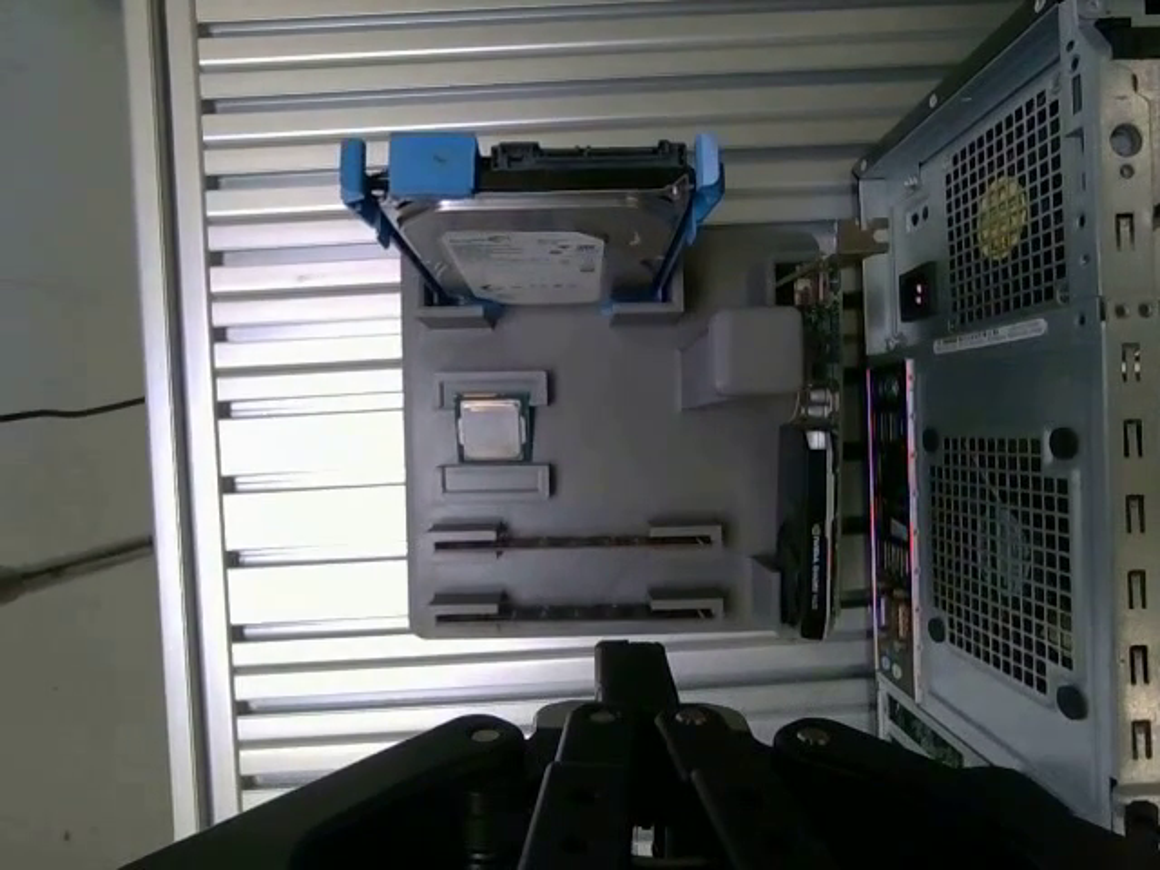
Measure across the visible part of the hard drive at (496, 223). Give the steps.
Real size ≈ 11.2 cm
Opposite edges: (368, 223), (698, 225)
Size in the image = √((698 − 368)² + (225 − 223)²) = 330 px
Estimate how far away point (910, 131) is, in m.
0.310
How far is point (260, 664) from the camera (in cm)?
37.8
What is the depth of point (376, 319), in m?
0.374
